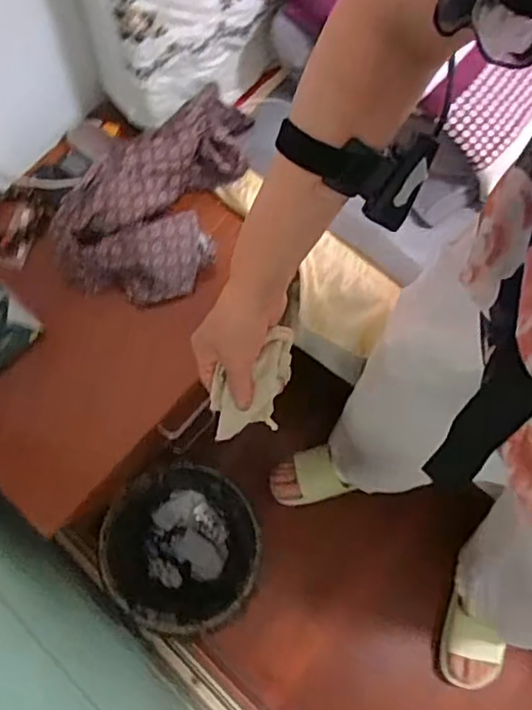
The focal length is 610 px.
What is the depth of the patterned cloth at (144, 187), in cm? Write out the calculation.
Opposite edges: (188, 101), (188, 295)
Actual size ≈ 27.2 cm
Size in the image = 295 − 101 = 194 px
Distance from the camera = focal length × actual size ÷ size in the image = 610 × 27.2 ÷ 194 = 85.5 cm
